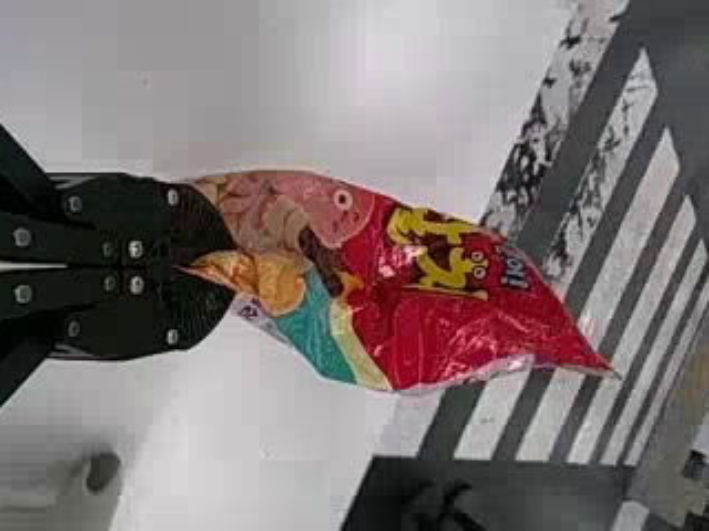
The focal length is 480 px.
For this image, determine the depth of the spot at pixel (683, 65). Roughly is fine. 2704 mm
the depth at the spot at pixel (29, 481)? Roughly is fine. 327 mm
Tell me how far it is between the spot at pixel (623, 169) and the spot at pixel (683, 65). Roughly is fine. 798 mm
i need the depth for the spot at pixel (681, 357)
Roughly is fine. 4996 mm
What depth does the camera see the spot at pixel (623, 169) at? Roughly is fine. 2578 mm
